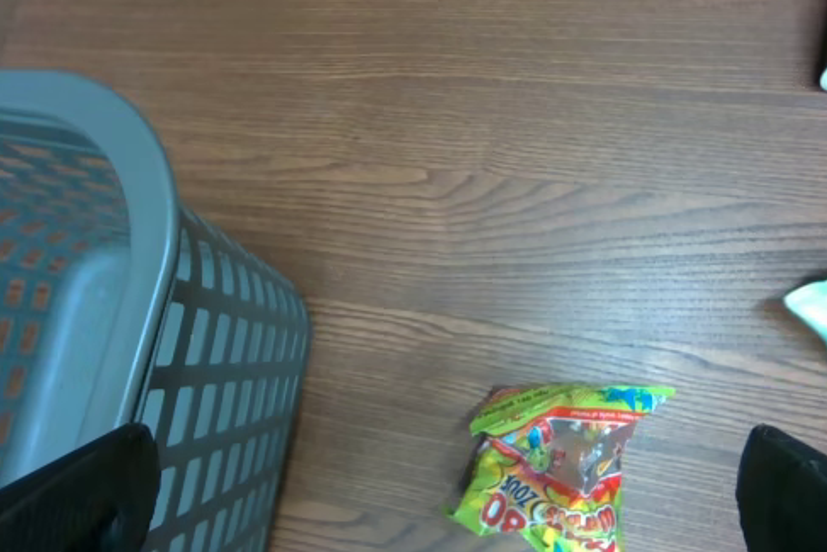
move needed by the fingertips to reach the snack packet at pixel (542, 495), gripper frame
=> 2.8 in to the right / 9.6 in down / 8.0 in forward
